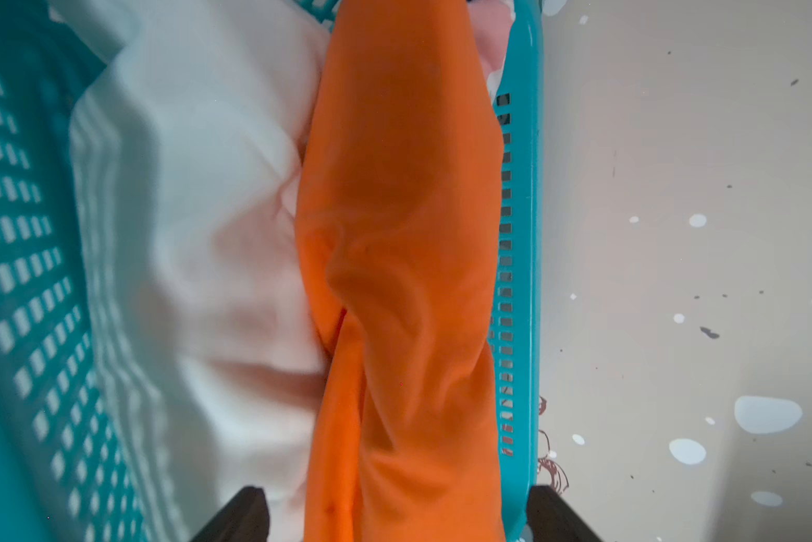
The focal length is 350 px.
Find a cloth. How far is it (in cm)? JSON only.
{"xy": [398, 216], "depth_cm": 12.7}
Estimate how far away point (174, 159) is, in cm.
11.3
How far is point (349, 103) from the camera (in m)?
0.129
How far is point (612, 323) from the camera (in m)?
0.274
